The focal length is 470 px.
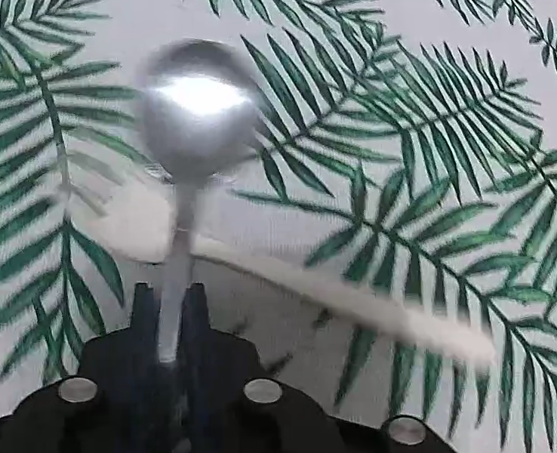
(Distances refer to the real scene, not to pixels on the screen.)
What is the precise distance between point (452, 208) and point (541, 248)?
4.7 cm

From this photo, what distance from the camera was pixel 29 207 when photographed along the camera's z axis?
0.13 meters

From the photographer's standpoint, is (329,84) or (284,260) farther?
(329,84)

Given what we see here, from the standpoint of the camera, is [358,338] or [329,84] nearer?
[358,338]

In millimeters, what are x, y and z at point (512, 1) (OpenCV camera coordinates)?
(159, -135, 246)

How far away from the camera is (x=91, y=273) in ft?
0.42

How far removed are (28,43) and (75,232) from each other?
3.48 inches

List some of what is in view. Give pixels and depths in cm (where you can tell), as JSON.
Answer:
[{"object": "metal spoon", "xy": [198, 108]}, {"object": "white ceramic spoon", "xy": [360, 297], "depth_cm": 14.3}]

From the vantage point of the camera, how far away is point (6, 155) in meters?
0.14

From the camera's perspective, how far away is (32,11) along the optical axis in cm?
16.4

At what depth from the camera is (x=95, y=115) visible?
5.87 inches

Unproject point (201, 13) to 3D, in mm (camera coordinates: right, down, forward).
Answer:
(-30, -90, 180)

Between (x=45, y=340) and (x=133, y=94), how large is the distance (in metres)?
0.09

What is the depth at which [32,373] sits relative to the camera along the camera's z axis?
111mm

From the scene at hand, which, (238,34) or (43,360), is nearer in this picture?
(43,360)

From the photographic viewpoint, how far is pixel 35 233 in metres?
0.13

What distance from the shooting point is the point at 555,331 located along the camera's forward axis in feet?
0.51

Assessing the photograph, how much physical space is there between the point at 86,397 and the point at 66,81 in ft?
0.41
